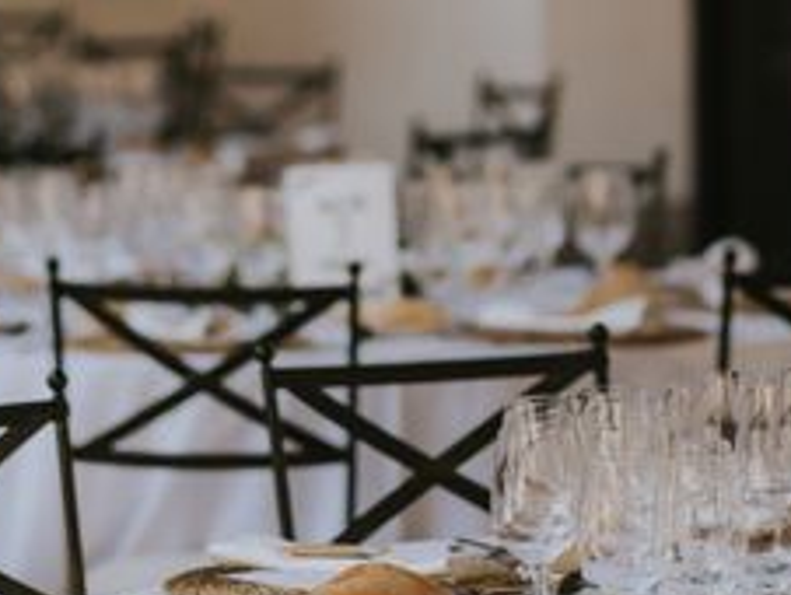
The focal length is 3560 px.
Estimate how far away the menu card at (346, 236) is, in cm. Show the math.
Edges: (369, 160), (369, 300)
Physical size ≈ 24.2 cm
Apparent size = 300 − 160 = 140 px
Distance from the camera = focal length × physical size / apparent size = 3560 × 24.2 / 140 = 615.4 cm
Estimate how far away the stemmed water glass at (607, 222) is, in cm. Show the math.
Edges: (596, 161), (606, 269)
Physical size ≈ 20.5 cm
Apparent size = √((606 − 596)² + (269 − 161)²) = 108 px
Distance from the camera = focal length × physical size / apparent size = 3560 × 20.5 / 108 = 675.7 cm
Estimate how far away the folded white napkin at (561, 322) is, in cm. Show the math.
Edges: (472, 318), (647, 314)
Physical size ≈ 30.4 cm
Apparent size = √((647 − 472)² + (318 − 314)²) = 175 px
Distance from the camera = focal length × physical size / apparent size = 3560 × 30.4 / 175 = 618.4 cm
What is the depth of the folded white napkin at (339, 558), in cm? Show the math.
Edges: (204, 558), (449, 561)
Physical size ≈ 27.5 cm
Apparent size = √((449 − 204)² + (561 − 558)²) = 245 px
Distance from the camera = focal length × physical size / apparent size = 3560 × 27.5 / 245 = 399.6 cm
